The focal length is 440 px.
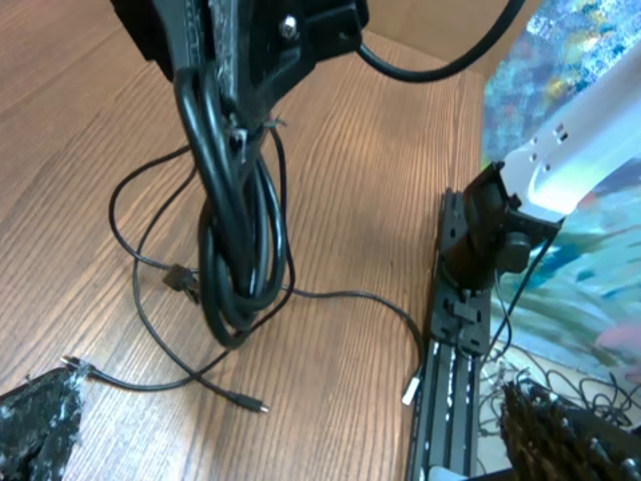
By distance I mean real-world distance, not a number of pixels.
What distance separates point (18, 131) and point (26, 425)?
1.870ft

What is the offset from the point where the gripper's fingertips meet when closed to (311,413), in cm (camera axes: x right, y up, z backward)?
(-0.2, -13.2, -32.1)

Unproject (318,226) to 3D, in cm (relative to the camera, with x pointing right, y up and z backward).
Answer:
(-0.3, 1.8, -55.2)

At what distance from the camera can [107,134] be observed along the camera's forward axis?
548 mm

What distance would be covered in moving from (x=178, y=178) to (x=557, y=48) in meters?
0.759

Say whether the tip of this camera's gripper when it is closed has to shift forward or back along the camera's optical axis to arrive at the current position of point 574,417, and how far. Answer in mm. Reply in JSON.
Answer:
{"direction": "back", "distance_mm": 19}

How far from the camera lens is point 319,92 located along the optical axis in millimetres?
717

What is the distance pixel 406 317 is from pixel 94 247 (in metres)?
0.355

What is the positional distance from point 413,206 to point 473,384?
25.6cm

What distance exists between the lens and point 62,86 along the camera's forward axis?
576 millimetres

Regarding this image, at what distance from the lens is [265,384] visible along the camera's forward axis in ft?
1.376

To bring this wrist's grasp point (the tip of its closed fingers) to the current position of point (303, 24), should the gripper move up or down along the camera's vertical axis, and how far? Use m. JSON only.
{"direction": "up", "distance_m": 0.120}

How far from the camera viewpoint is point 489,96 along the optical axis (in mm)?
950

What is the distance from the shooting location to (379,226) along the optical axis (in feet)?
1.904

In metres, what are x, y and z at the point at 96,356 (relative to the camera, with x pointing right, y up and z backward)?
(-0.208, -0.107, -0.390)

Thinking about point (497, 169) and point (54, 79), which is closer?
point (497, 169)

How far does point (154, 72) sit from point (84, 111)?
0.131 m

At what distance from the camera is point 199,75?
0.120 metres

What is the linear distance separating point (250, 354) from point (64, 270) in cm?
20.8

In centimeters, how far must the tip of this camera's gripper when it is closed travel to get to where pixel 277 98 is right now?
10.5

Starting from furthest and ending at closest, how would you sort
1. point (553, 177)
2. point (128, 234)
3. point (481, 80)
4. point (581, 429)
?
point (481, 80)
point (128, 234)
point (553, 177)
point (581, 429)

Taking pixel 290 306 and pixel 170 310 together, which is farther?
pixel 290 306

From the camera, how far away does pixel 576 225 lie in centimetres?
114.7

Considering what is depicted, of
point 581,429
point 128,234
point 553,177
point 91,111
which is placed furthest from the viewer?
point 91,111

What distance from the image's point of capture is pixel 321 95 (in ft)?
2.346

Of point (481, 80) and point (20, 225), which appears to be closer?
point (20, 225)

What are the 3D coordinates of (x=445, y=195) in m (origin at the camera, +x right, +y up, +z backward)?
(0.176, 0.064, -0.627)
